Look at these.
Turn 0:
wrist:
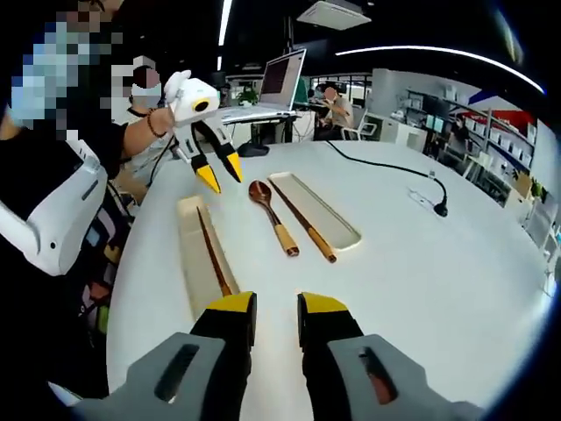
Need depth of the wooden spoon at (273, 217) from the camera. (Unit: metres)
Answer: Around 0.278 meters.
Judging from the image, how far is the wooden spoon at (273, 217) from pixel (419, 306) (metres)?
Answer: Around 0.238 meters.
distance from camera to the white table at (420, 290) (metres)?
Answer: Around 0.164 meters.
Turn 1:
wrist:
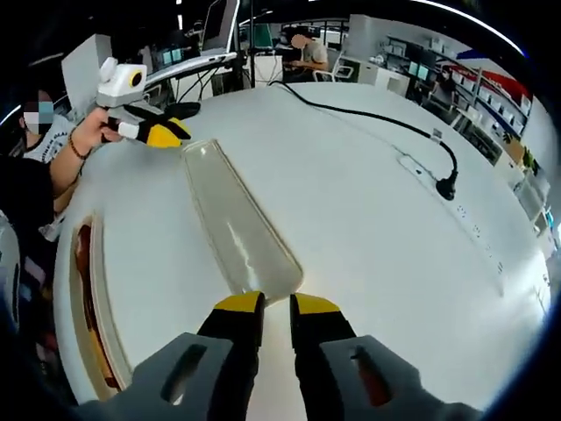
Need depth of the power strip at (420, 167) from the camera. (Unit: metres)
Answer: Around 0.238 meters.
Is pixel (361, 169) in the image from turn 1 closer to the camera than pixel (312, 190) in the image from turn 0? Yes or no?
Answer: Yes.
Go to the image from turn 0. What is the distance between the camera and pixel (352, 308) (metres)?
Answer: Around 0.160 meters.
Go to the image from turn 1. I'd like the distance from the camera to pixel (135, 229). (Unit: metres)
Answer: Around 0.165 meters.
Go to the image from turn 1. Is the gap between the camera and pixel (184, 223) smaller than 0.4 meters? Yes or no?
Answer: Yes.
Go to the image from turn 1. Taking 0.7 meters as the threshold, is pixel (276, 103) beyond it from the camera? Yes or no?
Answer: No.
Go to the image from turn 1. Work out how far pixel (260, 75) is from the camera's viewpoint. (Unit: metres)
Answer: Around 1.432 meters.
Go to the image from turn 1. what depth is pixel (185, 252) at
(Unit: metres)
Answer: Around 0.150 meters.
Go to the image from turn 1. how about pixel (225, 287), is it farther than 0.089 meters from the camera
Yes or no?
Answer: Yes.
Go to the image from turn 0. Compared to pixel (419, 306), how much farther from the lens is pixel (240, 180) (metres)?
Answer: Around 0.156 meters.
